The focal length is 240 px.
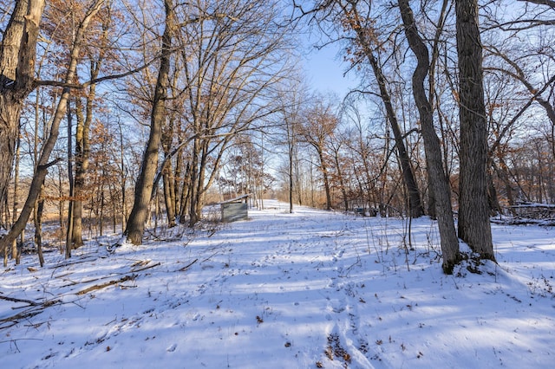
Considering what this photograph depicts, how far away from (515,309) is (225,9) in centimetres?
815

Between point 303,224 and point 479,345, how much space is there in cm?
859

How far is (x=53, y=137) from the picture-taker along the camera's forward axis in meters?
5.53

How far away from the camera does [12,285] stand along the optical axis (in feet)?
14.5

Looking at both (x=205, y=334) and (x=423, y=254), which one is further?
(x=423, y=254)

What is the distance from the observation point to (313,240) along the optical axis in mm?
7113

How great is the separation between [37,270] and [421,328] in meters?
7.42

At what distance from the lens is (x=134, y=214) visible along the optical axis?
6.99 meters

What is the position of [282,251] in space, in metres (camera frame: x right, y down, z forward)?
(0.12, 1.69, 5.97)

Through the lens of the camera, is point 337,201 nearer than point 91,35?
No

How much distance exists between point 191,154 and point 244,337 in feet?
49.9

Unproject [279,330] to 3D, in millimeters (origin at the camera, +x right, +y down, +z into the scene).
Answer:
(25, 1653, 2688)

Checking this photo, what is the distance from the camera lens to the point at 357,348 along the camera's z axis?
92.7 inches

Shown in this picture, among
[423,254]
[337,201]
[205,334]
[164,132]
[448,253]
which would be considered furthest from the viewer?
[337,201]

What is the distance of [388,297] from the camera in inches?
129

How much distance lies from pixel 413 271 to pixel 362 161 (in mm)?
16056

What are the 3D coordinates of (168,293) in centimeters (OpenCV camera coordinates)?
(-172, 172, 375)

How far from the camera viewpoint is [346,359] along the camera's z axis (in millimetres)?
2221

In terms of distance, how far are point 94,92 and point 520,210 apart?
1896cm

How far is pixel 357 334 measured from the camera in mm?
2564

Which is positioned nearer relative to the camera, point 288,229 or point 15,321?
point 15,321

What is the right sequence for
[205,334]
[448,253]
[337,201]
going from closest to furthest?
[205,334] → [448,253] → [337,201]

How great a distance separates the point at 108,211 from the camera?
18156 mm
